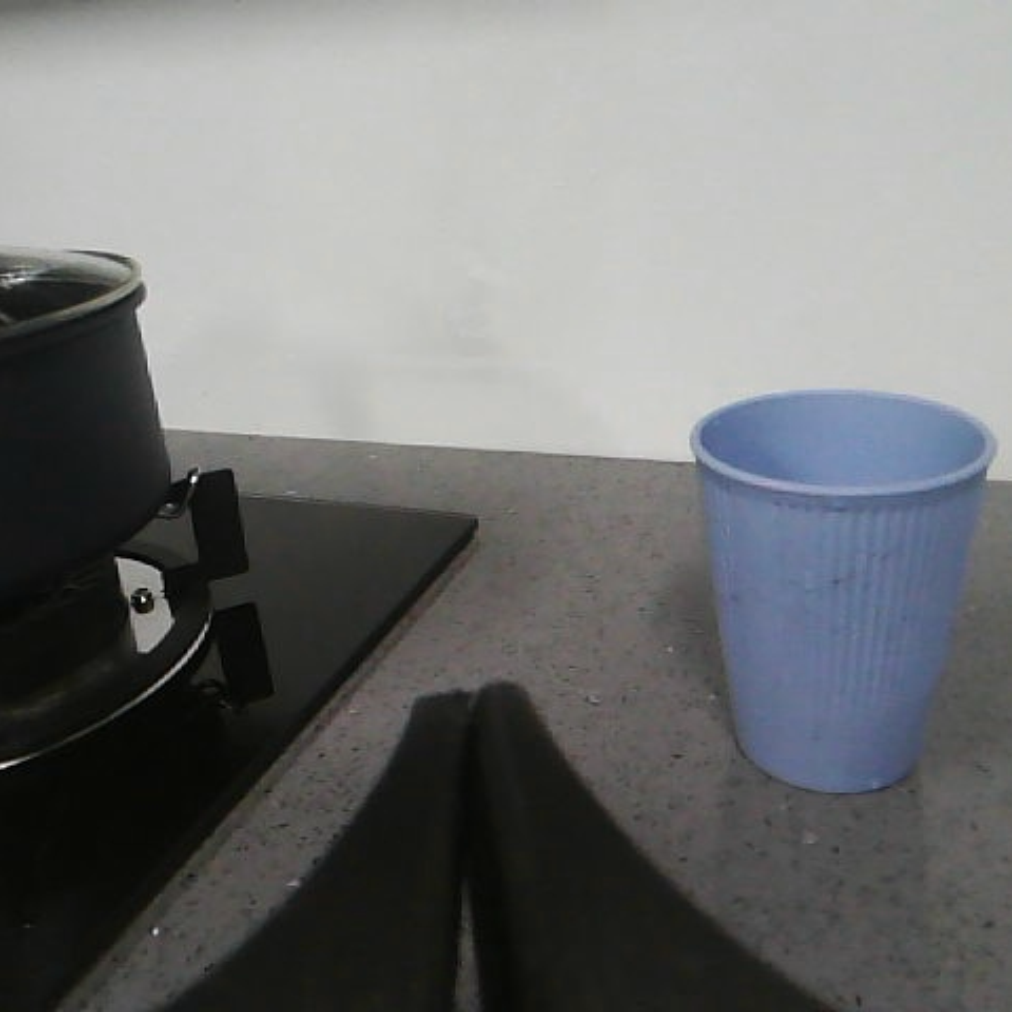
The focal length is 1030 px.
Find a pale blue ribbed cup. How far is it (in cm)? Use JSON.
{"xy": [840, 494], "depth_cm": 26.2}
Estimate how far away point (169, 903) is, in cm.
30.1
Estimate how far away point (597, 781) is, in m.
0.333
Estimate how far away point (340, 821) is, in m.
0.328
